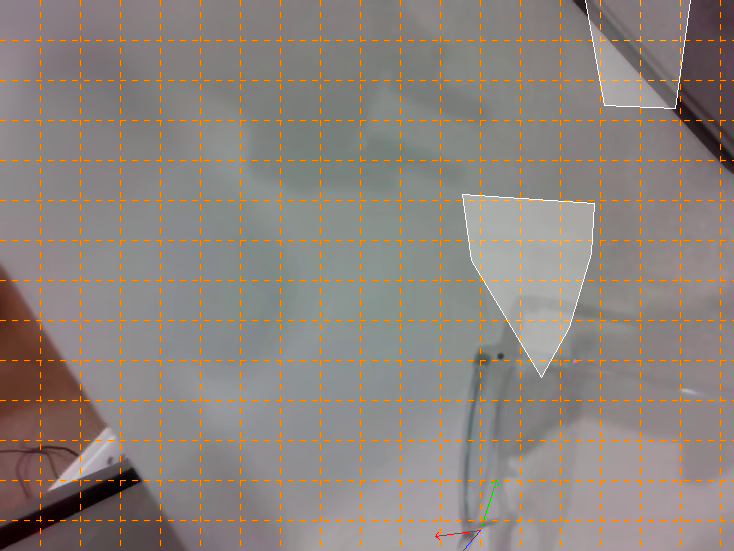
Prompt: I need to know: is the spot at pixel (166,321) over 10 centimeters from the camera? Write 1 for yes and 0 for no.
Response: 1

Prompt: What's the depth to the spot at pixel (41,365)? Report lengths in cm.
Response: 145.0 centimeters

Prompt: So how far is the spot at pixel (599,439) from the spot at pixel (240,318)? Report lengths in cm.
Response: 16.2 centimeters

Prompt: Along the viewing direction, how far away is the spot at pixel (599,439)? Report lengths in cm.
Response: 27.3 centimeters

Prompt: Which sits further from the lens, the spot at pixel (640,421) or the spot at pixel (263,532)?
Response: the spot at pixel (263,532)

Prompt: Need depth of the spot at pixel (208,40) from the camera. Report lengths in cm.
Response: 30.8 centimeters

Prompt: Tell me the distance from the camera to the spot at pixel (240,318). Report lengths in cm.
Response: 31.7 centimeters

